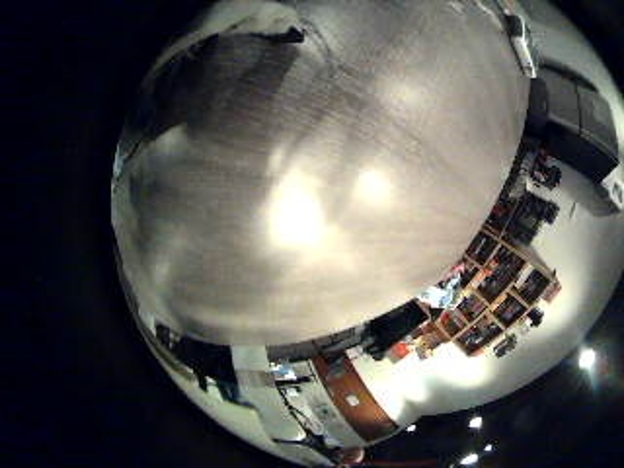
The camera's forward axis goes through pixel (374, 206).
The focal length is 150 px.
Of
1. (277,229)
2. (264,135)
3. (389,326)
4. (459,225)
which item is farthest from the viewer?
(389,326)

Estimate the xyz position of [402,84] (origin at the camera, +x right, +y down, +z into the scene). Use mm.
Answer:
(21, -89, 87)

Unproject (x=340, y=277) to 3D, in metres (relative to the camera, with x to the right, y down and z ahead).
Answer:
(-0.038, 0.080, 0.152)

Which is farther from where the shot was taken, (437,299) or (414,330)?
(414,330)

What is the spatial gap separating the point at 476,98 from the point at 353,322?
1.380 ft

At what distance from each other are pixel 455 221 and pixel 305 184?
24.5 cm

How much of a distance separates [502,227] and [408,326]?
75.45 inches

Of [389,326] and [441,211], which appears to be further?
[389,326]

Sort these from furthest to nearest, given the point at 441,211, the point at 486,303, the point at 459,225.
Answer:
the point at 486,303
the point at 459,225
the point at 441,211

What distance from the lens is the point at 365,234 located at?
0.458ft

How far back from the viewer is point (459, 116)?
5.07 inches

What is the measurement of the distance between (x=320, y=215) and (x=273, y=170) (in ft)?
0.150

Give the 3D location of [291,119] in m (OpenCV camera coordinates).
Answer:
(-0.047, -0.048, 0.068)

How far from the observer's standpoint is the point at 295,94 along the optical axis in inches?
2.43

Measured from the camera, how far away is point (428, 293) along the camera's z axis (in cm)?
108.9

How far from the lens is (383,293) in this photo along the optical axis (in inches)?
9.06

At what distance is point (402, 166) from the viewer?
0.123 metres

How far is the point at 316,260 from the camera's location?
0.124 metres

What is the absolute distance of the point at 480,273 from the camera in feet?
4.548

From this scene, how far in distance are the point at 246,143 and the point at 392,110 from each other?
9.7cm

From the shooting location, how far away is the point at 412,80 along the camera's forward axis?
0.088 meters

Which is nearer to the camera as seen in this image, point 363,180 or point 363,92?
point 363,92

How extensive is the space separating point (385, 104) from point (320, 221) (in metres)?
0.098
